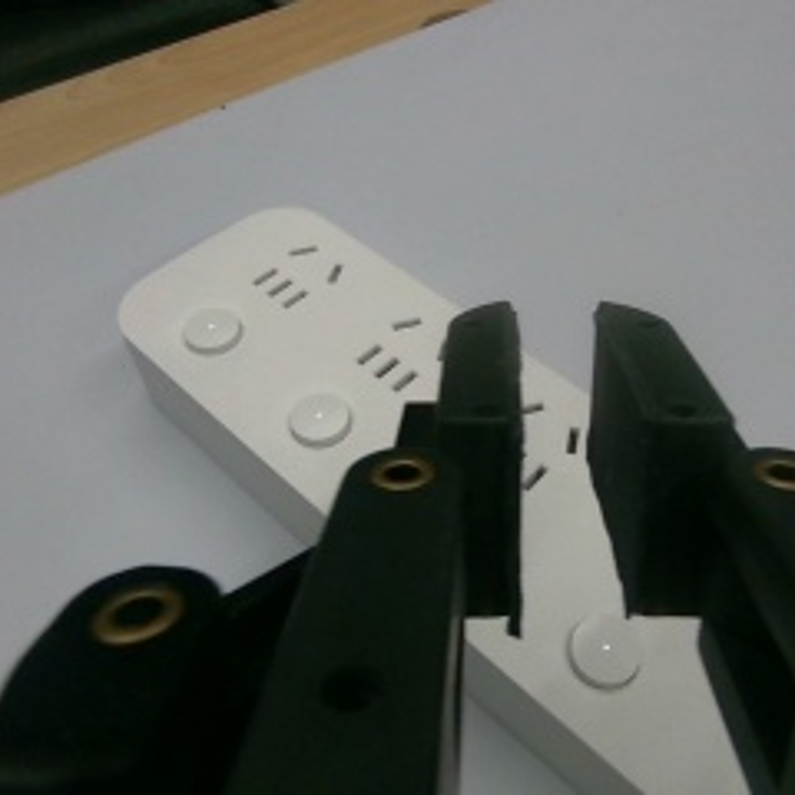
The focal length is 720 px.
A person stands across from the camera looking straight at it. To that person, is the round button at (604, 647) on the left or right side of the power strip? Answer: left
To avoid crossing, the arm entering from the image's right edge should take which object, the power strip or the round button at (604, 647)? Answer: the round button
If the image is read out row by row starting from the top, is the power strip reached after the round button at (604, 647)? Answer: no
